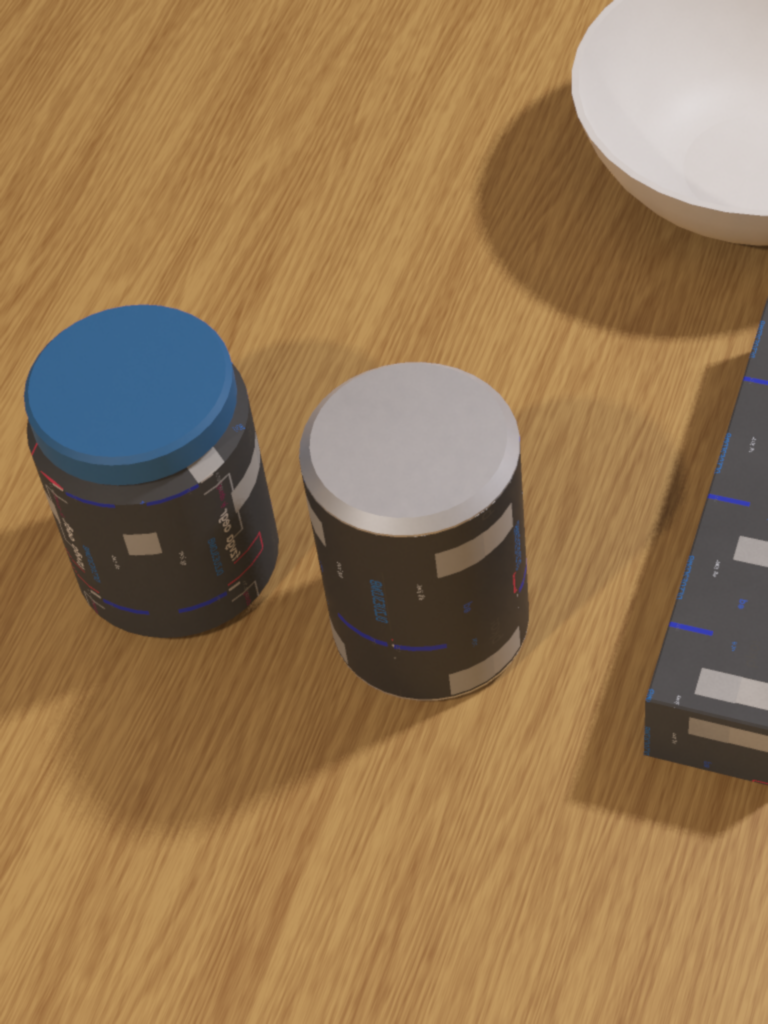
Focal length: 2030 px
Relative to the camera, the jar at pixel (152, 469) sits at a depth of 69 centimeters.
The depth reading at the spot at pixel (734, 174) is 88 centimeters.
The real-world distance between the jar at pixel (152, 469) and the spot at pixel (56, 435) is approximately 4 centimeters.
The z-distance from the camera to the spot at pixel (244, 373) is 85 centimeters.
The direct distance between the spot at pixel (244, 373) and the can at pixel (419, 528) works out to 21 centimeters.
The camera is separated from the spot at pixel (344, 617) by 72 centimeters.
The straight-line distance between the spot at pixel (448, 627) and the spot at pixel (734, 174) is 29 centimeters.
